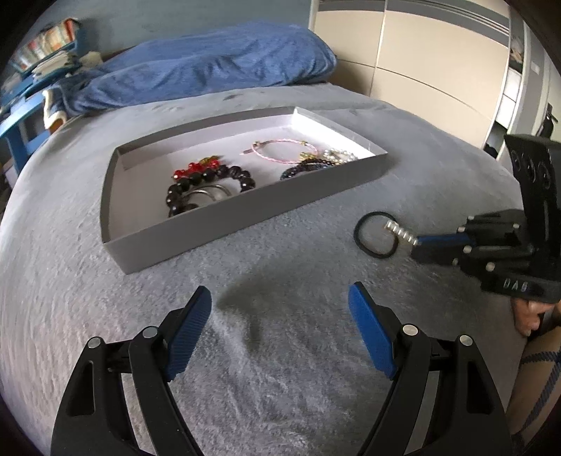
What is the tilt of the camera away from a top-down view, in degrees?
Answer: 45
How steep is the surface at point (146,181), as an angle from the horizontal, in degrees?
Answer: 1
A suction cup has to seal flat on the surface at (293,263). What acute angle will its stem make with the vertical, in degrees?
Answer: 0
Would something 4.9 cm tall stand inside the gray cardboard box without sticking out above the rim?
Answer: nope
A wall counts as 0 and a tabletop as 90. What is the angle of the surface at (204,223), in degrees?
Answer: 4
